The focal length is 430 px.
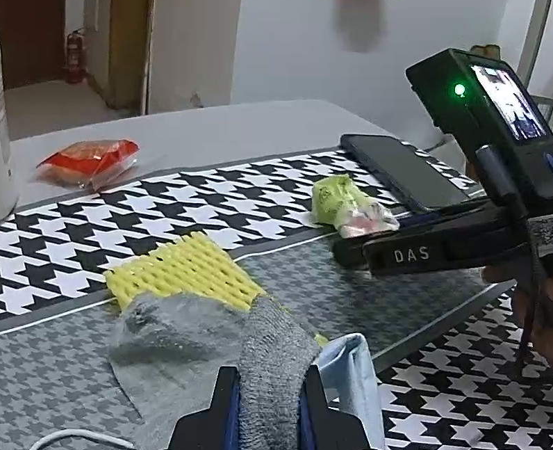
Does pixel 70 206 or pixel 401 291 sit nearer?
pixel 401 291

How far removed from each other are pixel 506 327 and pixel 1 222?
37.6 centimetres

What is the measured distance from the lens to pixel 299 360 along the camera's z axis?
0.110 m

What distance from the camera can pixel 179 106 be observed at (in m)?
1.736

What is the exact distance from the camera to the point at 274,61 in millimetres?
1395

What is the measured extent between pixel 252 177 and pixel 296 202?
5.2cm

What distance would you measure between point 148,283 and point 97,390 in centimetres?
6.5

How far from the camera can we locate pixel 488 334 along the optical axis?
0.249 metres

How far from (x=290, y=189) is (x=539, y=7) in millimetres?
1200

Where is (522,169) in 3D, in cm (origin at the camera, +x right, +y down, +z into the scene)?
(10.3, -2.5, 15.7)

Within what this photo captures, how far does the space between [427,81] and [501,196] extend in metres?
0.064

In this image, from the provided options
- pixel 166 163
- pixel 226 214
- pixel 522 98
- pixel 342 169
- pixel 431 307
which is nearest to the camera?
pixel 522 98

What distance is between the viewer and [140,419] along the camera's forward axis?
17.0 cm

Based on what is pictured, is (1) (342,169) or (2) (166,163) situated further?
(1) (342,169)

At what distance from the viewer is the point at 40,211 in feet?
0.969

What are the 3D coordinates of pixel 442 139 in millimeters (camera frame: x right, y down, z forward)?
(869, -461, 2102)

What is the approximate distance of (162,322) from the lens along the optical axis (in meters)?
0.180

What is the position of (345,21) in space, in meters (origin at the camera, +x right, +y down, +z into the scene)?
(0.257, -0.762, 1.454)

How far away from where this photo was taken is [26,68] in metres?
3.043

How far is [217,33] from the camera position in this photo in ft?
4.501

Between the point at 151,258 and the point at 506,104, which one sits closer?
the point at 506,104

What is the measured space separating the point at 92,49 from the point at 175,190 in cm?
320.2

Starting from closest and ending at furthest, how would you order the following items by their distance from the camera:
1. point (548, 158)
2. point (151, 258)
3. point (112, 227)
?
1. point (548, 158)
2. point (151, 258)
3. point (112, 227)
